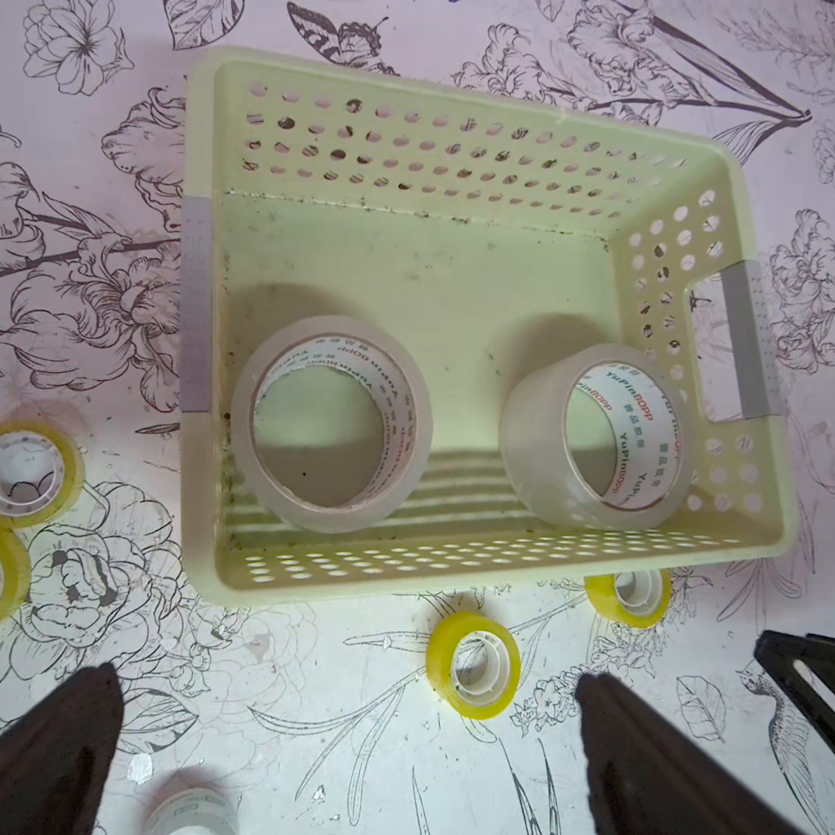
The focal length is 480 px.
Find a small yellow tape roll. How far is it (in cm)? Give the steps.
Location: (479, 697)
Edges: (436, 626), (511, 701)
Apparent span = √((511 - 436)² + (701 - 626)²) = 106 px
Actual span ≈ 5.5 cm
Depth = focal length × actual span / apparent span = 480 × 5.5 / 106 = 24.9 cm
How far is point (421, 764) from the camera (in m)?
0.26
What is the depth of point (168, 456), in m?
0.25
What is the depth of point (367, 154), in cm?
25.7
